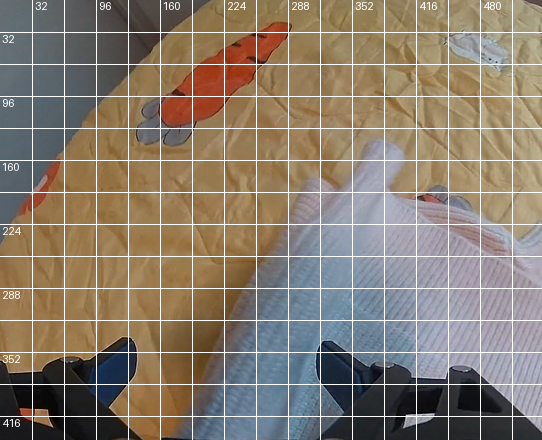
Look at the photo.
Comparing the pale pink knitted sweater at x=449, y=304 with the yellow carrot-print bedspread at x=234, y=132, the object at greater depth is the yellow carrot-print bedspread.
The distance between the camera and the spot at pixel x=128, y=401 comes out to 21.0 cm.
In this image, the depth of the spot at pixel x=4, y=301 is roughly 29.8 cm.
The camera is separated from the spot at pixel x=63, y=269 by 28.6 cm.
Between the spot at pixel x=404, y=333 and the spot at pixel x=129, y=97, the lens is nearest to the spot at pixel x=404, y=333.
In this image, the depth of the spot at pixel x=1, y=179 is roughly 58.4 cm.
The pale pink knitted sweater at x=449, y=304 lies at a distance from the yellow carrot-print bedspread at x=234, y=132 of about 22.0 cm.
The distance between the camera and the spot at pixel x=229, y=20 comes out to 42.3 cm.
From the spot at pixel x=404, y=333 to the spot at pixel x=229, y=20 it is 43.1 cm.
